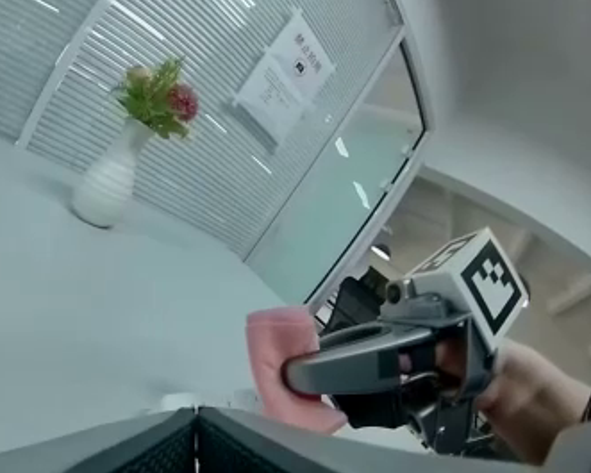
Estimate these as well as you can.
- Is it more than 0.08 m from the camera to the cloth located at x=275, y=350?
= yes
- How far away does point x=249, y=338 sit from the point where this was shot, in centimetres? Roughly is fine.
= 18
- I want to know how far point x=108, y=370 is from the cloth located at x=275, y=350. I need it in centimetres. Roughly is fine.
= 14
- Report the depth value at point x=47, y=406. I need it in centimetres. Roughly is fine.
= 10
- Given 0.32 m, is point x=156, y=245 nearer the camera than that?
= no
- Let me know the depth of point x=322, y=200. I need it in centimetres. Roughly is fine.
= 183
